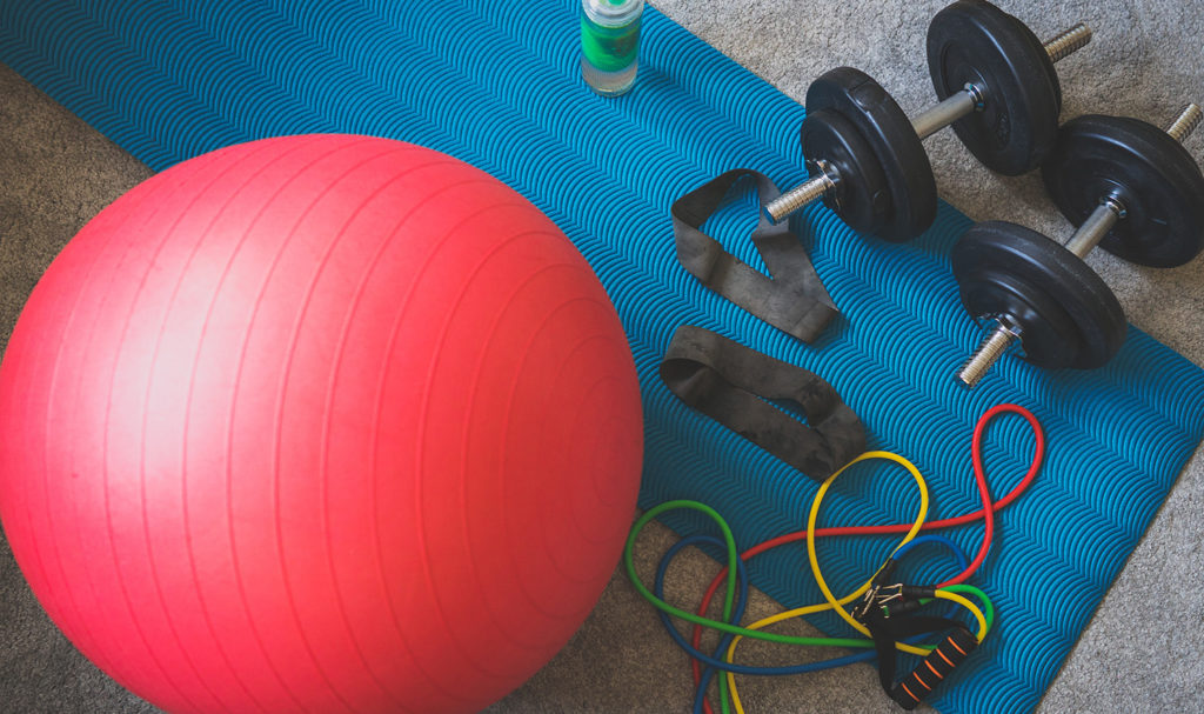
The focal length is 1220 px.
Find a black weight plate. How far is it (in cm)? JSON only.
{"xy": [1039, 295], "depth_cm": 120.6}
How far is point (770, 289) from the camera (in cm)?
133.2
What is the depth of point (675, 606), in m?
1.30
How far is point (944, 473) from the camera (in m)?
1.30
